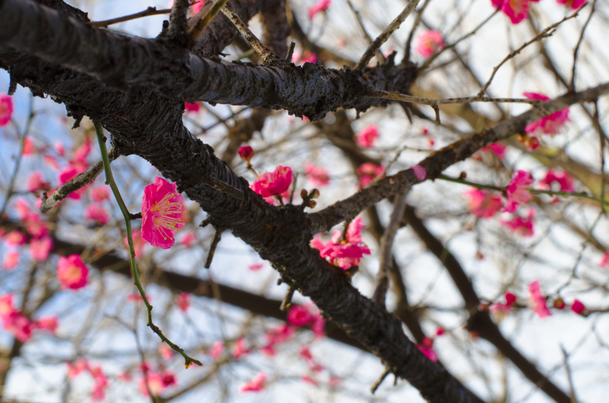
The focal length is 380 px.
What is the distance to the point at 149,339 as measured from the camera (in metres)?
2.03

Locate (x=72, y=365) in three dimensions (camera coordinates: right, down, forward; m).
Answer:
(-1.78, 1.26, 2.91)

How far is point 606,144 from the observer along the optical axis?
96.4 inches

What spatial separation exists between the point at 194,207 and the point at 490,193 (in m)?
2.01

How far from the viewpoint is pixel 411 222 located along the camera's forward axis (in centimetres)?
296

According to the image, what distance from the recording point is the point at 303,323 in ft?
7.88

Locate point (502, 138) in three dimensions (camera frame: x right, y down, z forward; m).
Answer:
(0.68, -0.21, 1.30)

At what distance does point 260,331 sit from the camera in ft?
12.7

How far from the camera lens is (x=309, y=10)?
2.55 metres

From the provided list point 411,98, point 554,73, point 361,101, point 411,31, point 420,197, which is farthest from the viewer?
point 420,197

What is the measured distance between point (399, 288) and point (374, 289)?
1619 mm

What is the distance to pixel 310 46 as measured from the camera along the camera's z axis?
2.16 metres

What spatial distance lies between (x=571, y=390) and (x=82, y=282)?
7.12 feet

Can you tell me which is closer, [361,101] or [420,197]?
[361,101]

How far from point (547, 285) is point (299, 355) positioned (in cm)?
234

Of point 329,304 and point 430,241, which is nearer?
point 329,304

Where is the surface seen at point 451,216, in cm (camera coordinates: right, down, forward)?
(118, 12, 306)

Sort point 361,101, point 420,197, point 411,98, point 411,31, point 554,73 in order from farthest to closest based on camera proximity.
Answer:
point 420,197 > point 554,73 > point 411,31 > point 361,101 > point 411,98

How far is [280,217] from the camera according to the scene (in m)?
0.96

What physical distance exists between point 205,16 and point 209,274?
1528mm

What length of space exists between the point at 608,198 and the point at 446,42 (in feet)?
3.94

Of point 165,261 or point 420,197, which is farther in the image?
point 420,197

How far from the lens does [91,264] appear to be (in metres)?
2.44
